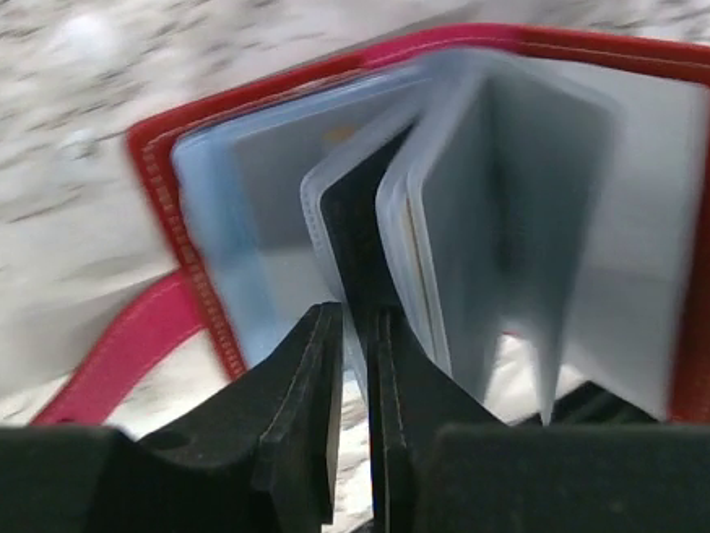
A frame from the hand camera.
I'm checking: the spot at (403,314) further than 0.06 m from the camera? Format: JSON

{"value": true}

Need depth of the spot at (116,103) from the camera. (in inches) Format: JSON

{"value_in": 5.3}

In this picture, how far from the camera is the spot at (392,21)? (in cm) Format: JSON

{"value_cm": 15.7}

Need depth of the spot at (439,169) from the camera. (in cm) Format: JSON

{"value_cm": 13.0}

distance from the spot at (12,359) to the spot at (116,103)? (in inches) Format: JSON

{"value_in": 2.7}

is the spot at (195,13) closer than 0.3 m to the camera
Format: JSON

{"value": true}

